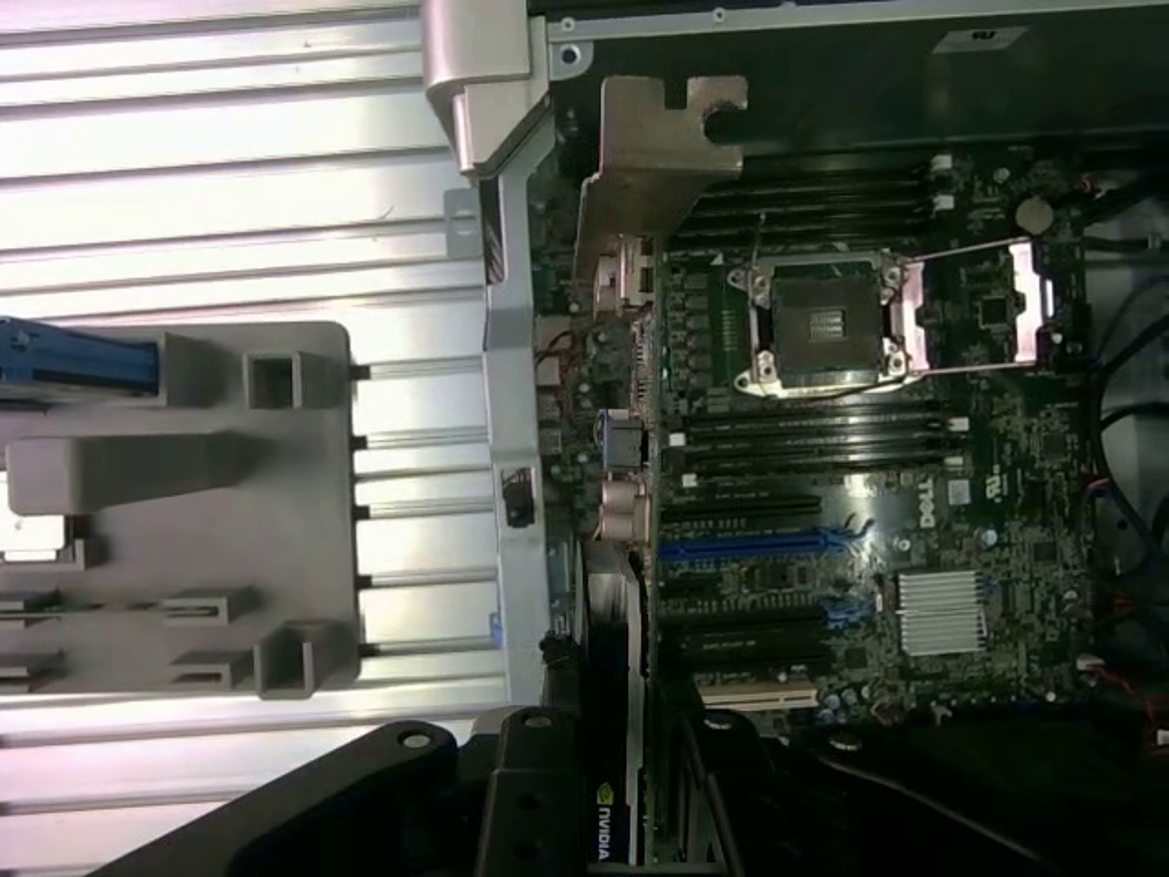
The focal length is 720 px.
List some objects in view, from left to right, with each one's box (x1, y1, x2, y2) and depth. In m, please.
1. blue plastic part: [0, 318, 161, 398], 0.288 m
2. open metal computer case: [424, 0, 1169, 861], 0.383 m
3. green computer motherboard: [535, 148, 1090, 731], 0.386 m
4. blue plastic part: [658, 524, 868, 563], 0.385 m
5. blue plastic part: [824, 597, 875, 630], 0.382 m
6. silver heatsink: [899, 570, 986, 658], 0.383 m

